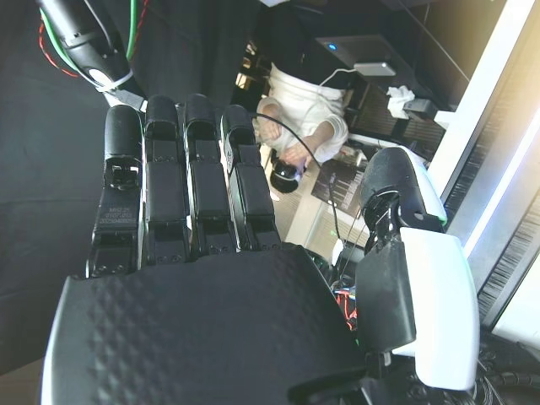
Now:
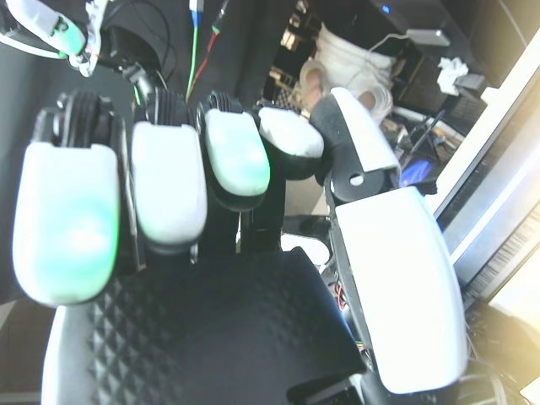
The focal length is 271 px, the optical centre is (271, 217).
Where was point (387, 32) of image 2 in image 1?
[335, 67]
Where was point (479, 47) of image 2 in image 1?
[422, 75]
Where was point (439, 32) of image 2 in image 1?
[384, 64]
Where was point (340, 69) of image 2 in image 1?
[295, 104]
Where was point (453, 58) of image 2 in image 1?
[400, 86]
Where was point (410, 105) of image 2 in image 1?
[363, 130]
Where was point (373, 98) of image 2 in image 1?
[332, 128]
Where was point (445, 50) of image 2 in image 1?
[391, 79]
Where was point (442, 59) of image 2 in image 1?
[390, 88]
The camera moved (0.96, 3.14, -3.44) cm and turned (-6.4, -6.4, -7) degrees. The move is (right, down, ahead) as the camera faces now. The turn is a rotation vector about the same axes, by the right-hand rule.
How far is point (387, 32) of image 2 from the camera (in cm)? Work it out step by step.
Match in image 1: (335, 67)
Lens distortion: too large to triangulate
Depth ≈ 115.5 cm
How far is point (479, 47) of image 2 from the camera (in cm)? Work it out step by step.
Match in image 1: (422, 75)
Lens distortion: too large to triangulate
Depth ≈ 80.7 cm
